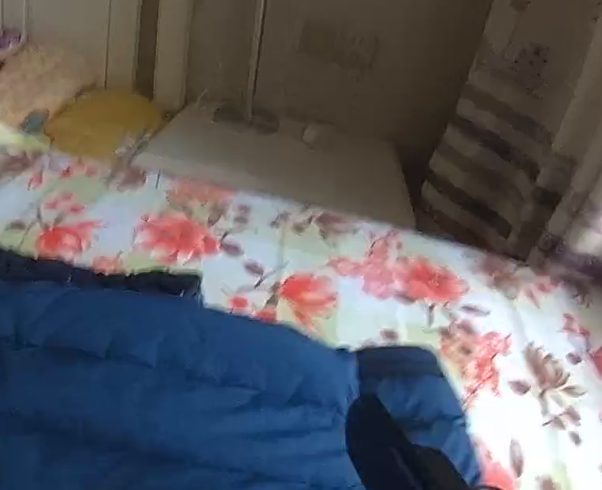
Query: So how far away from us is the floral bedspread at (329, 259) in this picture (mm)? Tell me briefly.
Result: The floral bedspread at (329, 259) sits 447 mm from the camera.
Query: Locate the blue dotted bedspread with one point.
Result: I don't see any blue dotted bedspread in this image.
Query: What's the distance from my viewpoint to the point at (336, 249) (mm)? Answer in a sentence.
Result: The point at (336, 249) lies at roughly 462 mm from the camera.
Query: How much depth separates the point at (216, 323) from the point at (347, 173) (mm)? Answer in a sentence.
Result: The offset in depth of the point at (347, 173) relative to the point at (216, 323) is 718 mm.
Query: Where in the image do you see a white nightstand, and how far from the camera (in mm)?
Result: (283, 155), 986 mm
